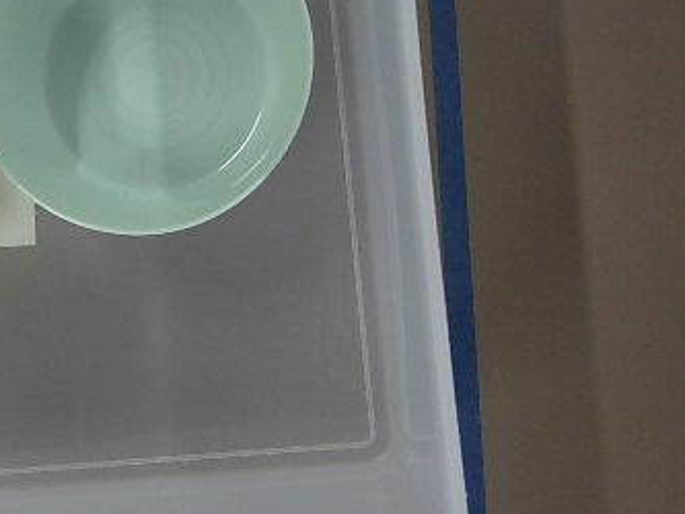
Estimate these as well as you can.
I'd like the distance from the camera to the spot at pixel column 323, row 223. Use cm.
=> 36.6 cm
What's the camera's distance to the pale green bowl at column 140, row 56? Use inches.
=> 14.0 in
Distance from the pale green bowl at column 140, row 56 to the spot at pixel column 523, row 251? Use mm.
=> 162 mm
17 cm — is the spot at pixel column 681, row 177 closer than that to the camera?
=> No
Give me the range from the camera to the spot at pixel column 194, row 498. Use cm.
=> 35.0 cm
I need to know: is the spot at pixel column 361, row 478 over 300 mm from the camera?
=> Yes
